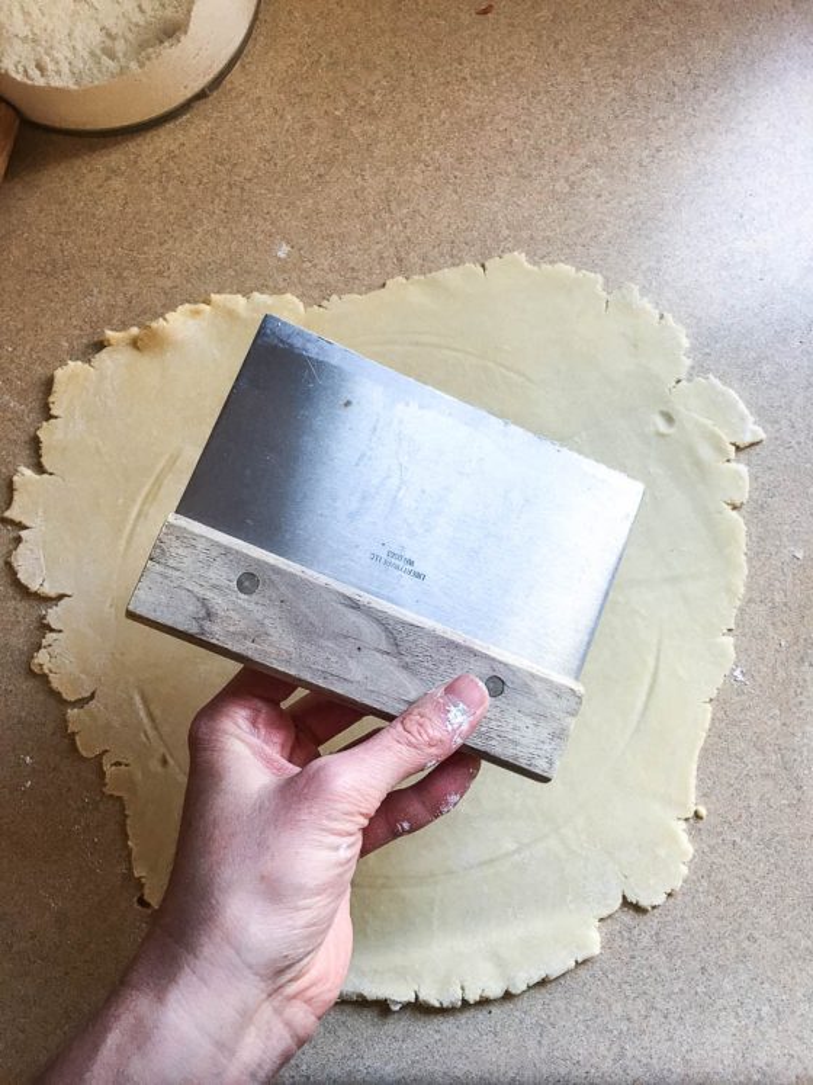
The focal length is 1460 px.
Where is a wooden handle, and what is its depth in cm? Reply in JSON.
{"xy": [341, 642], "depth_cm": 49.3}
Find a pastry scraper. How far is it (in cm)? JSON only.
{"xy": [389, 543], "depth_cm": 51.3}
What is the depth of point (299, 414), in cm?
51.6
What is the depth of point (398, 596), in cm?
50.8
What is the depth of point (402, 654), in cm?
49.6
